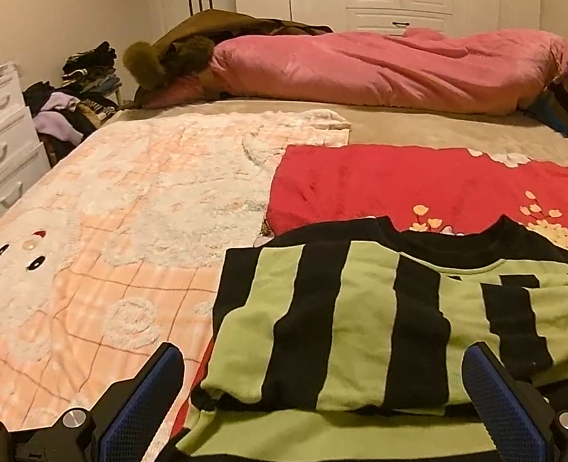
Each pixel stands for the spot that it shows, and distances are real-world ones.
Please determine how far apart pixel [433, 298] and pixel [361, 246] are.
Roughly 74 mm.
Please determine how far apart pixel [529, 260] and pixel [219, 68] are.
Roughly 893 mm.
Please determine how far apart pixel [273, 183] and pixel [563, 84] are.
Roughly 739 mm.
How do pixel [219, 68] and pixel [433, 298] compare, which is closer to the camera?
Should be pixel [433, 298].
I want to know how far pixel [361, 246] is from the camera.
281 mm from the camera.
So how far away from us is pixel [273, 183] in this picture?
About 441 mm.
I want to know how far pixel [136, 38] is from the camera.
About 2511 mm from the camera.
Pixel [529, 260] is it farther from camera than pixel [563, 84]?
No.
